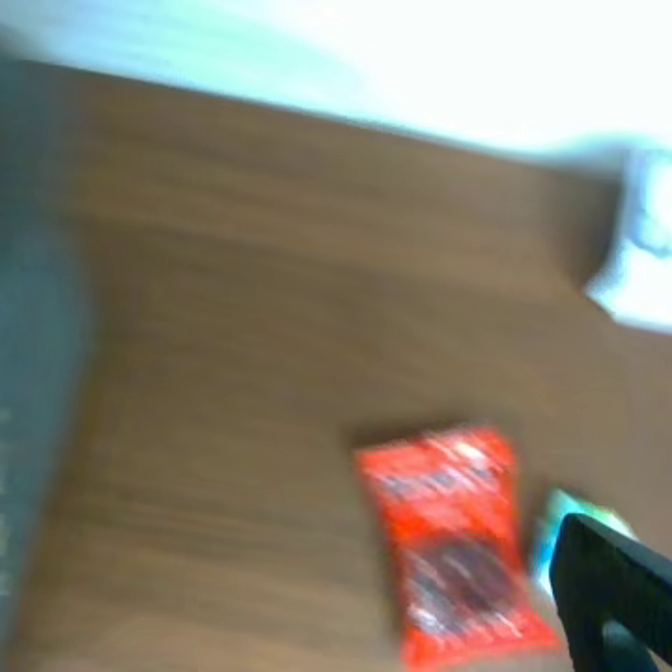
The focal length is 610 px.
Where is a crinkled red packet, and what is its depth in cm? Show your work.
Pixel: (437, 476)
Edge pixels: (394, 563), (514, 535)
Size in pixels = sqrt((514 - 394)^2 + (563 - 535)^2) = 123 px
Physical size: about 9.9 cm
Distance from the camera = focal length * physical size / size in pixels = 610 * 9.9 / 123 = 49.1 cm
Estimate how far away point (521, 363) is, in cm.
53.8
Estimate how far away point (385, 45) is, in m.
0.508
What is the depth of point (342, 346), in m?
0.537
